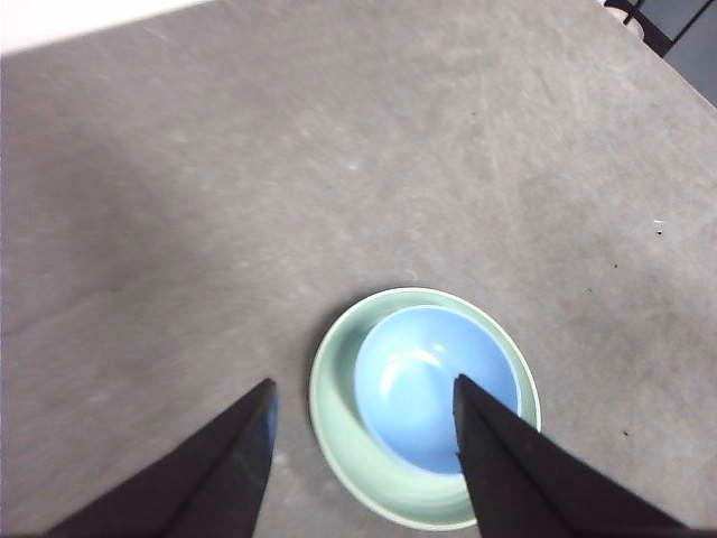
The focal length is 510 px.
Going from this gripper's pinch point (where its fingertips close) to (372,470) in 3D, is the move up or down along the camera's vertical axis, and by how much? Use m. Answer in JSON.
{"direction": "down", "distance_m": 0.132}

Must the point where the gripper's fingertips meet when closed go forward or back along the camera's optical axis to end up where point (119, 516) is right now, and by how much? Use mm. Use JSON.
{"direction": "back", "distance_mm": 53}

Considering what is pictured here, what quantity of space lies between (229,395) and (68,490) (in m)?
0.12

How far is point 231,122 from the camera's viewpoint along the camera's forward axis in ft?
1.78

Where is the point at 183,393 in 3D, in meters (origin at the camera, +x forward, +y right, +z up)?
(0.408, -0.147, -0.100)

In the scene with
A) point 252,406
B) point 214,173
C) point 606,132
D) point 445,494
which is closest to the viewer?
point 252,406

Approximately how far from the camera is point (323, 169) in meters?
0.54

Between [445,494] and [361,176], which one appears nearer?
[445,494]

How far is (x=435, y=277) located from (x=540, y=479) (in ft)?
1.44

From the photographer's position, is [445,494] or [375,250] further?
[375,250]

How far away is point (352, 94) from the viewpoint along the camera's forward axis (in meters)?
0.60

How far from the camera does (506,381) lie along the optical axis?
16.60 inches

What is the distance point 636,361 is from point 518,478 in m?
0.51

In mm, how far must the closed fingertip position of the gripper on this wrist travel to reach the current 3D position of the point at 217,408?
322

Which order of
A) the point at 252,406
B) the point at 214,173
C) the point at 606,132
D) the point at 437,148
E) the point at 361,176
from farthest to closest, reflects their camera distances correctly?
the point at 606,132 → the point at 437,148 → the point at 361,176 → the point at 214,173 → the point at 252,406

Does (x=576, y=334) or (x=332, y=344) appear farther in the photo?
(x=576, y=334)

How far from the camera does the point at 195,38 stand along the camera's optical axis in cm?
58.4

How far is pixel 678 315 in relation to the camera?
56.3 cm

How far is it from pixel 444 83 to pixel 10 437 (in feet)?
1.89

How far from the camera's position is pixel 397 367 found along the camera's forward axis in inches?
17.97

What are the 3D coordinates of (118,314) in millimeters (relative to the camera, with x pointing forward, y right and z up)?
(425, -207, -37)

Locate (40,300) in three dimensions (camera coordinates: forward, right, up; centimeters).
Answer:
(41.6, -26.5, -2.6)

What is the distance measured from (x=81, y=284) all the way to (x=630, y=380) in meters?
0.52

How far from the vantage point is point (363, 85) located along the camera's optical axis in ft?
2.01

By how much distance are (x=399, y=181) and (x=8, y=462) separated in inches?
16.66

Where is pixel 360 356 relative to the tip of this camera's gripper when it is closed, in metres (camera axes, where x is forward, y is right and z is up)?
(0.273, -0.006, -0.038)

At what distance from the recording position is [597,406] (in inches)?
19.25
